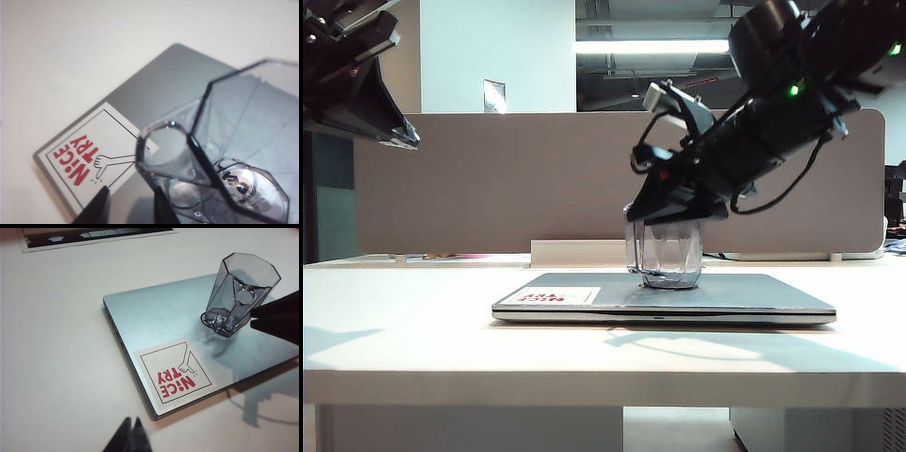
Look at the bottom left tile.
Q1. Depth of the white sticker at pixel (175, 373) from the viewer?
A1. 11.7 inches

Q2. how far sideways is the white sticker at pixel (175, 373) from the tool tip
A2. right: 1.5 inches

